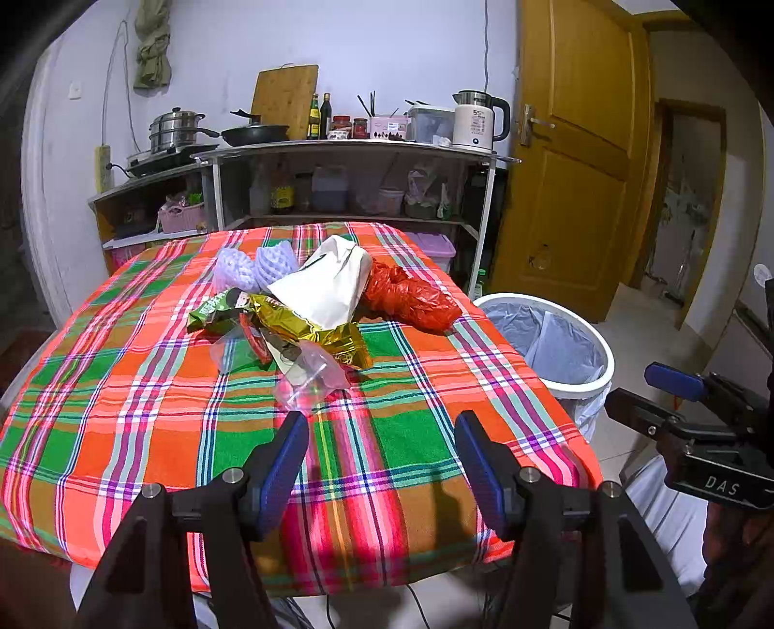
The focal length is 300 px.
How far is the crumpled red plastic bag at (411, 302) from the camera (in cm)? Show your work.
Physical span ≈ 4.9 cm
Opposite edges: (405, 325), (419, 278)
Span in pixels = √((419 − 405)² + (325 − 278)²) = 49 px
Depth = focal length × physical span / span in pixels = 300 × 4.9 / 49 = 30.0 cm
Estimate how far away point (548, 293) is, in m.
1.292
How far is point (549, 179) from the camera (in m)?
0.976
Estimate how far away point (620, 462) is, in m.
0.691
